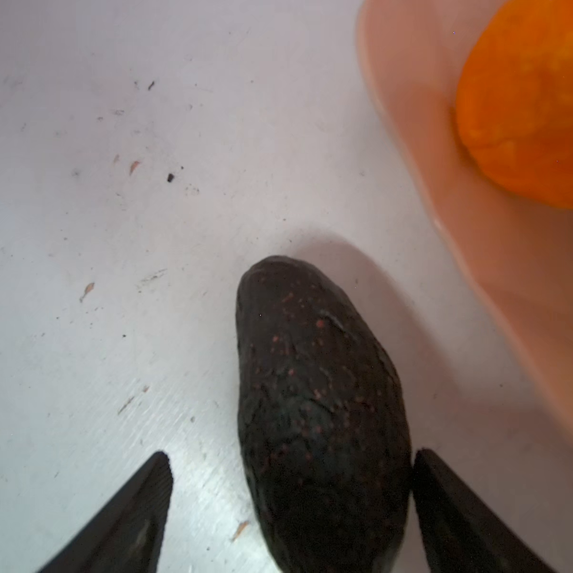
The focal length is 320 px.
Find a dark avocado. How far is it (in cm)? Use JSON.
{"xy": [317, 387], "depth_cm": 8.4}
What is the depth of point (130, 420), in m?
0.14
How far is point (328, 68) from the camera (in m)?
0.16
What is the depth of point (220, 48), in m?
0.17
